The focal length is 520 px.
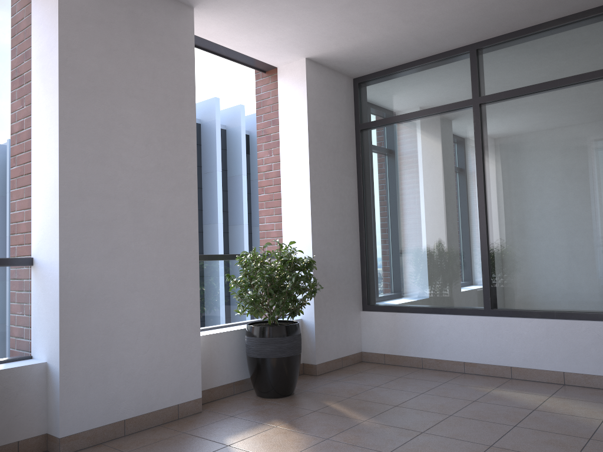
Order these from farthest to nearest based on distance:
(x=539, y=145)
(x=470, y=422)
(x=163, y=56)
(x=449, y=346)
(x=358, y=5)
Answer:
1. (x=449, y=346)
2. (x=539, y=145)
3. (x=358, y=5)
4. (x=163, y=56)
5. (x=470, y=422)

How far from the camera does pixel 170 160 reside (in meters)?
3.57

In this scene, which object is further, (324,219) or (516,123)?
(324,219)

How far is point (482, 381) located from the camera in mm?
4238

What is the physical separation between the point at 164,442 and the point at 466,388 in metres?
2.29

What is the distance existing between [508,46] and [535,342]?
249cm

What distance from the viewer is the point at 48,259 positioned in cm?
301

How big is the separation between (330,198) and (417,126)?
107cm

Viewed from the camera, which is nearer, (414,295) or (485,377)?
(485,377)

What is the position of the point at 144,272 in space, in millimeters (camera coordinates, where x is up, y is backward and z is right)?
(-301, -3357, -1009)

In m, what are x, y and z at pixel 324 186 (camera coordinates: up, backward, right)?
(0.37, -4.92, 0.21)

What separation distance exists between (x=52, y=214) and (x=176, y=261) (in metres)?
0.86

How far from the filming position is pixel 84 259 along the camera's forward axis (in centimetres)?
305

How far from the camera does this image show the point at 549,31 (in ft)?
13.9

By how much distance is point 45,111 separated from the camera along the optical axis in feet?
10.2

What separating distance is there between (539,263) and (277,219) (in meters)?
2.31

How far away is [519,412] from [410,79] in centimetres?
313

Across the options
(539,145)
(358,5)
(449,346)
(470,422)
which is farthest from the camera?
(449,346)

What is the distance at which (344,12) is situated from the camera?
13.0ft

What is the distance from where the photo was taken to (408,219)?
16.4 feet

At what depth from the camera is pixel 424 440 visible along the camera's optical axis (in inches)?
115

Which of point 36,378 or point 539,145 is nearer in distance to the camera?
point 36,378

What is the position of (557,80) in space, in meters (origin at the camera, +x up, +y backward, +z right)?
(1.16, -4.18, 2.05)
